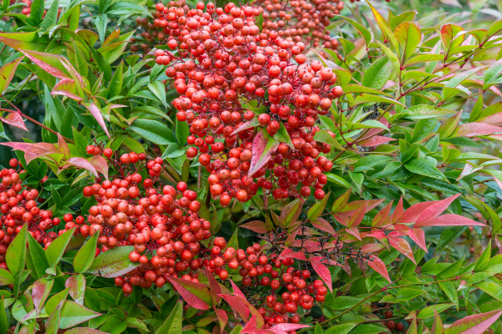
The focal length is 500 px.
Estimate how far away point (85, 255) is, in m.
0.343
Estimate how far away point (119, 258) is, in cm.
35.0
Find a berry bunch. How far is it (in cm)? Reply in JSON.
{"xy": [146, 222], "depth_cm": 35.6}
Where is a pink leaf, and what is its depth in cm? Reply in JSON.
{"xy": [449, 221], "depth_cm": 35.4}
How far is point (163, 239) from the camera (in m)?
0.340
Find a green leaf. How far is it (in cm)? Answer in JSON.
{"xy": [375, 99], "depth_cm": 35.0}
